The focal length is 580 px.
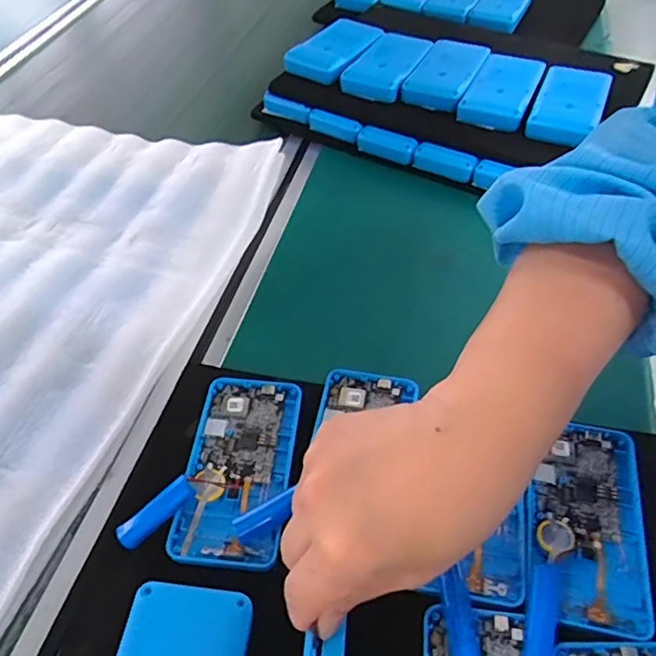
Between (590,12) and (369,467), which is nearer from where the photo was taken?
(369,467)

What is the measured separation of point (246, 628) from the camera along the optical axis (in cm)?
29.6

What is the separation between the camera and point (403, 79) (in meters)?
0.594

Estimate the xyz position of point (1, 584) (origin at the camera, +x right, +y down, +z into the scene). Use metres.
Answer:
(-0.173, 0.136, 0.309)

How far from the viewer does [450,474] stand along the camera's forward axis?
0.215 metres

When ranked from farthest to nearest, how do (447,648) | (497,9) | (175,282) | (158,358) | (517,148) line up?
(497,9) → (517,148) → (175,282) → (158,358) → (447,648)

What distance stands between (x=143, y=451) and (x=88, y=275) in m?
0.163

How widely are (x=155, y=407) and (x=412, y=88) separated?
40.2 cm

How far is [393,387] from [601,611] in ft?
0.565

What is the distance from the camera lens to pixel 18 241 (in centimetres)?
49.4

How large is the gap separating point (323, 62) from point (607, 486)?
485 millimetres

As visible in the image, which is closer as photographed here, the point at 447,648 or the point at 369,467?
the point at 369,467

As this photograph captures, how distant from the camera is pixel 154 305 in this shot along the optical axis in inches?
17.42

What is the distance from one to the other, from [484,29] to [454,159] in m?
0.278

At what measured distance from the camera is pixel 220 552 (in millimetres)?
328

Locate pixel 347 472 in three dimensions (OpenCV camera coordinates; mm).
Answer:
(7, 54, 219)

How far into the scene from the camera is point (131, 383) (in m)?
0.396

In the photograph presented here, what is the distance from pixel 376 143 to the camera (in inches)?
22.77

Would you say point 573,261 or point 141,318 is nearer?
point 573,261

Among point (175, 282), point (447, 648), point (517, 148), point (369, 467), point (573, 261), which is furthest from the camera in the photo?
point (517, 148)

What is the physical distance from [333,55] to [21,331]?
418 millimetres

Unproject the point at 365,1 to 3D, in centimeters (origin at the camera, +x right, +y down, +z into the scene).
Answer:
(5.0, -44.1, 78.8)

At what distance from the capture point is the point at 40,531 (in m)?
0.323
